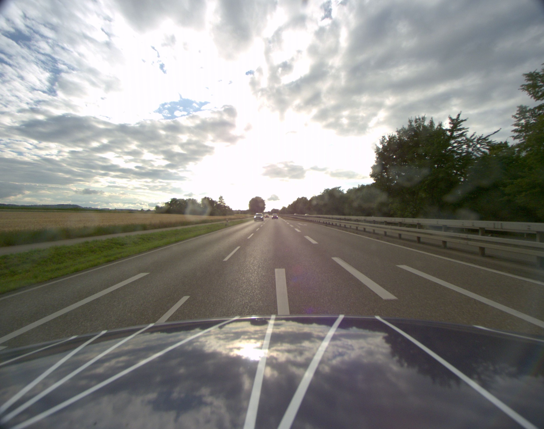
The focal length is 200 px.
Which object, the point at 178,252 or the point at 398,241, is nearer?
the point at 178,252

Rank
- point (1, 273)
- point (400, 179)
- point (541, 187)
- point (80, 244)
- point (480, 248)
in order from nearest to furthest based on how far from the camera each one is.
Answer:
point (480, 248) < point (1, 273) < point (80, 244) < point (541, 187) < point (400, 179)

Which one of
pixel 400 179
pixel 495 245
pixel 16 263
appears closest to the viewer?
pixel 495 245

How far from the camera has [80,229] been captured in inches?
601

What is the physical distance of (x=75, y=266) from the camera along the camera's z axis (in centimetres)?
749

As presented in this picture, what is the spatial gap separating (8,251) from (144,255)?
784 centimetres

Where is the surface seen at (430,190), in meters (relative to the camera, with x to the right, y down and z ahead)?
(17.28, -2.61, 21.85)

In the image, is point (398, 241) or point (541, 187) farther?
point (541, 187)

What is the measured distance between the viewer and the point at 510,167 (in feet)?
75.8

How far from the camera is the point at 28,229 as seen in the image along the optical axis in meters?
13.2

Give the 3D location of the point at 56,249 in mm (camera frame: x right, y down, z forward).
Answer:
(-10662, 1739, 10121)

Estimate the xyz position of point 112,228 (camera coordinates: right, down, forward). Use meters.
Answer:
(-14.25, 1.30, 18.28)

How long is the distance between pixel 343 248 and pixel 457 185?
20.2m

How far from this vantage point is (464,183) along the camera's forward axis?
898 inches

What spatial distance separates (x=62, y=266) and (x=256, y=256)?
8.25 meters

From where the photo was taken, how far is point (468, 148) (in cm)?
2187

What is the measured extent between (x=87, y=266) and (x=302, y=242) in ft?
30.0

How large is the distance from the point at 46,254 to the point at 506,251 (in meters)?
16.8

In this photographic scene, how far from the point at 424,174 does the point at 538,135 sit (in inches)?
365

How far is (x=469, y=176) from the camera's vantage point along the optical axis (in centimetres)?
2109

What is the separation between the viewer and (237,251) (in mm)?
8934

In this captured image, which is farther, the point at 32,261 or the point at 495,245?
the point at 32,261

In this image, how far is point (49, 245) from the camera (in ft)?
39.7
